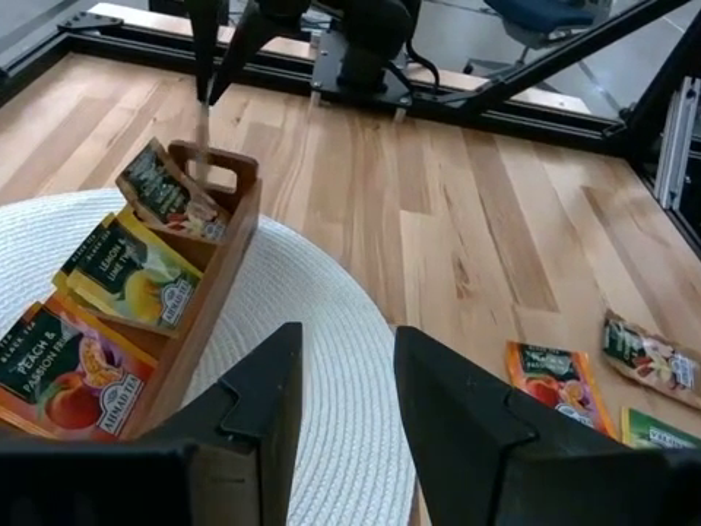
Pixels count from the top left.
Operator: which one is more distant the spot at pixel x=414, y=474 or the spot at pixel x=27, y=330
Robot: The spot at pixel x=414, y=474
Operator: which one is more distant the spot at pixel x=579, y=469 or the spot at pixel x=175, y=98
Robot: The spot at pixel x=175, y=98
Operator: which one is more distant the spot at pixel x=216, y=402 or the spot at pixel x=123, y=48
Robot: The spot at pixel x=123, y=48
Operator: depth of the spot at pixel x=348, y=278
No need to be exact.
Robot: Around 376 mm
